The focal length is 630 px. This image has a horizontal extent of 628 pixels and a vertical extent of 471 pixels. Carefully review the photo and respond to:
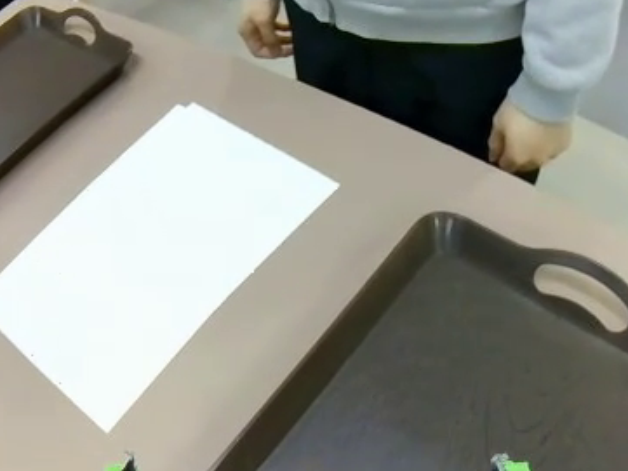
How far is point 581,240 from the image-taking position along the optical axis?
505mm

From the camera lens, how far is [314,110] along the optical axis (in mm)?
639

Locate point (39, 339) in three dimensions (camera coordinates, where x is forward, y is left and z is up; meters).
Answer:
(0.522, 0.247, -0.090)

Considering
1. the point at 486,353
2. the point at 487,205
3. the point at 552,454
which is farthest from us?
the point at 487,205

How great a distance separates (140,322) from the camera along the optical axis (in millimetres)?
517

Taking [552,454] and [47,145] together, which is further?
[47,145]

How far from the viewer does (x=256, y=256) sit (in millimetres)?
540

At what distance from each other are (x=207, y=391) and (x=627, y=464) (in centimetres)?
32.0

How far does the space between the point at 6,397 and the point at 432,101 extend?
0.567 metres

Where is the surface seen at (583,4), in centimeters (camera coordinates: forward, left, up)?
(52.0, -24.8, 21.8)

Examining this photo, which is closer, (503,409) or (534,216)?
(503,409)

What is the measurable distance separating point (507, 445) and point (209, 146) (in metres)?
0.403

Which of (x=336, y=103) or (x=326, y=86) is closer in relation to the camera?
(x=336, y=103)

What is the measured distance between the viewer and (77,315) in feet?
1.744

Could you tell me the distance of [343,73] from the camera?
76.9 cm

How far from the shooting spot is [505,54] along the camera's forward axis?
0.664 metres

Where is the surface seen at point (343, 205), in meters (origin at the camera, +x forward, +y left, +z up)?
(0.559, -0.026, 0.027)

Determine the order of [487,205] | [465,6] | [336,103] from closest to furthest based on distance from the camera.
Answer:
[487,205] < [465,6] < [336,103]

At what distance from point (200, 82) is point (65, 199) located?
20.1 centimetres

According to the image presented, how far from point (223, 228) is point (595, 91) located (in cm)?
169.3

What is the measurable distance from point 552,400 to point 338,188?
0.267 metres

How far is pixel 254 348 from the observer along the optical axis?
48.9 centimetres

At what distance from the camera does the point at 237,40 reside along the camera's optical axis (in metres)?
2.170
